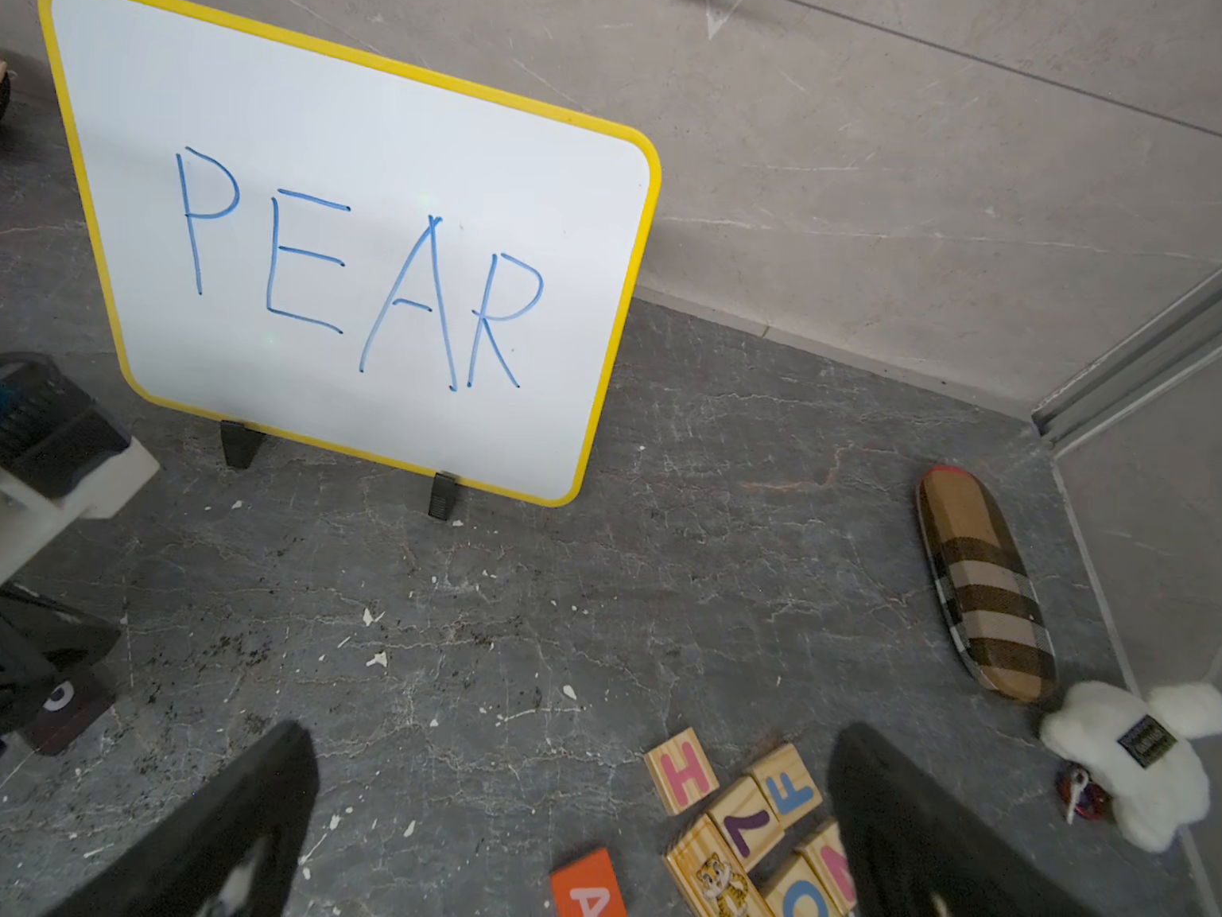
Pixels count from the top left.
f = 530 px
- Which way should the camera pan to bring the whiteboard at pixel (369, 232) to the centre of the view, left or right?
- left
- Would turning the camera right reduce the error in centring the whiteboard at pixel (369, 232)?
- no
